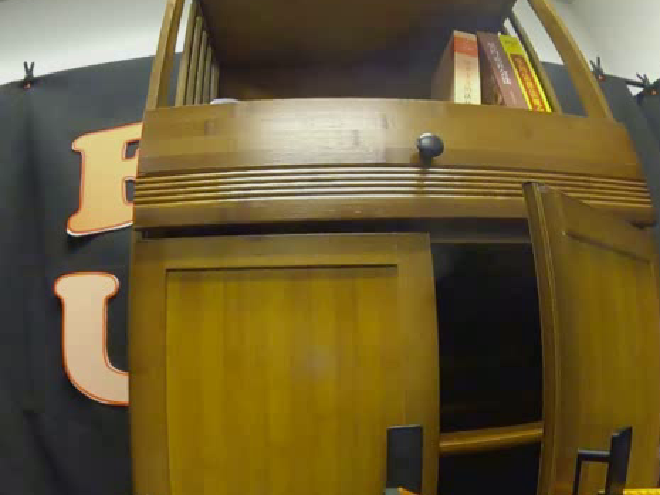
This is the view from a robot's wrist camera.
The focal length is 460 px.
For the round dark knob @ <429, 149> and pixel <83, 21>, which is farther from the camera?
pixel <83, 21>

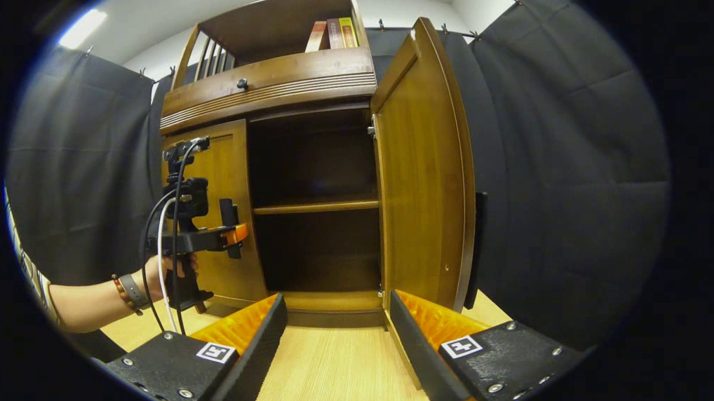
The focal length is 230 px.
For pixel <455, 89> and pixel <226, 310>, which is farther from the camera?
pixel <226, 310>

